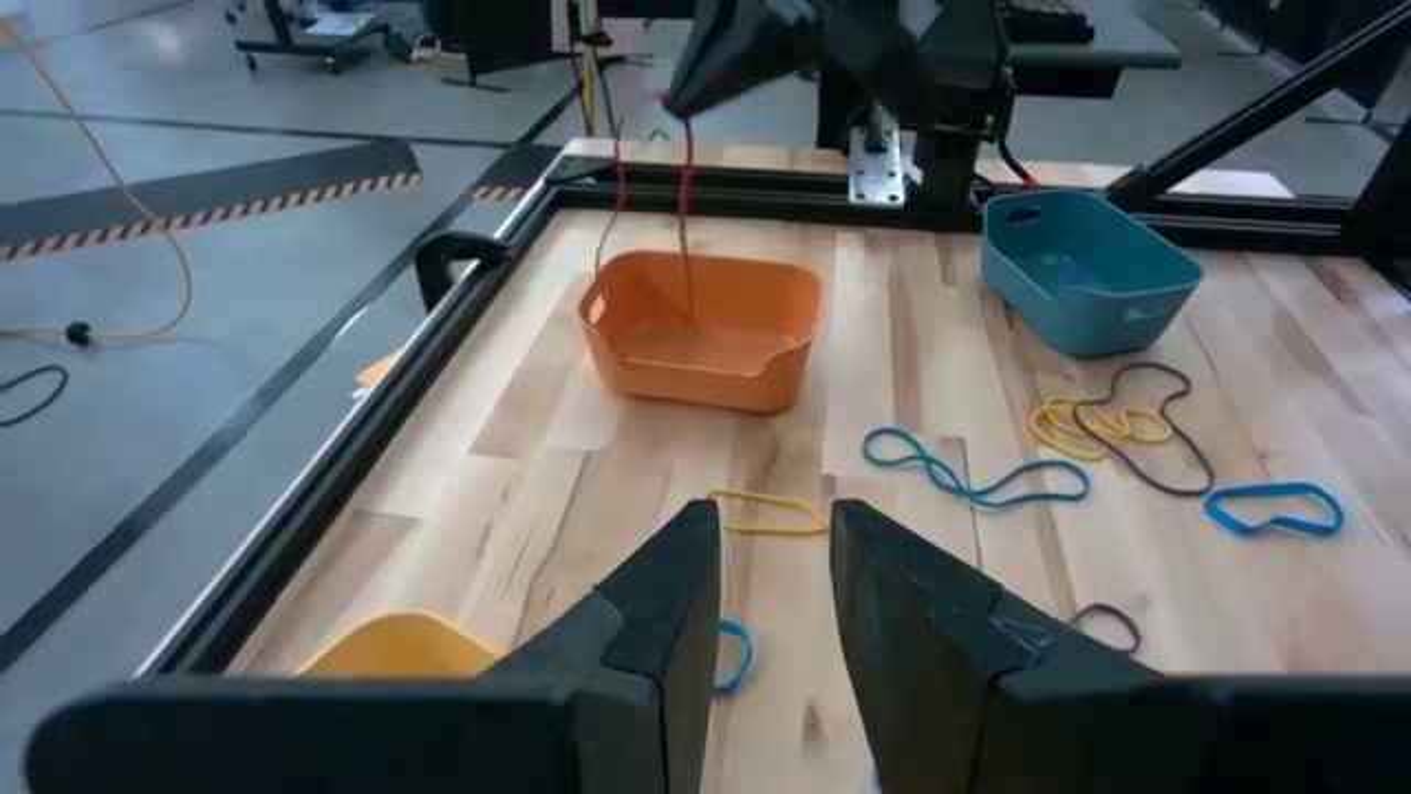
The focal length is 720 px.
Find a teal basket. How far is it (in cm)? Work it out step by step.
Pixel: (1110, 254)
Endpoints: (985, 210), (1164, 330)
Span in pixels = sqrt((1164 - 985)**2 + (330 - 210)**2) = 216 px
Actual span ~ 16.3 cm
Depth = focal length * actual span / span in pixels = 720 * 16.3 / 216 = 54.3 cm
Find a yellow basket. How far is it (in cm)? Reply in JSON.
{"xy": [408, 642], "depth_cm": 29.4}
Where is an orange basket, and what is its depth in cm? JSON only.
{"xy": [702, 338], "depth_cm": 52.6}
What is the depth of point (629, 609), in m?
0.070
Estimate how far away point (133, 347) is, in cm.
201.3
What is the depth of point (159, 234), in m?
2.521
